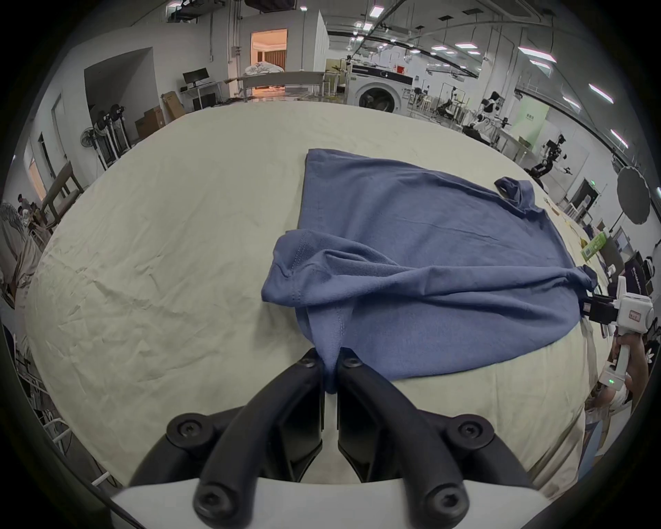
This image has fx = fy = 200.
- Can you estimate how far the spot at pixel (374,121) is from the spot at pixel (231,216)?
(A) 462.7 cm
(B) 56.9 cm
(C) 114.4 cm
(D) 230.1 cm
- (B)
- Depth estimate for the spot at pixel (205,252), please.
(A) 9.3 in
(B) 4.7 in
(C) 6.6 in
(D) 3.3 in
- (C)
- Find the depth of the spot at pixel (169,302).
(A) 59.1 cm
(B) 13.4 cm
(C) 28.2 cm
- (B)
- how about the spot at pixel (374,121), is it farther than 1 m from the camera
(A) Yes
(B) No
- (B)
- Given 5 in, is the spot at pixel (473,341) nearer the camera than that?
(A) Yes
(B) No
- (B)
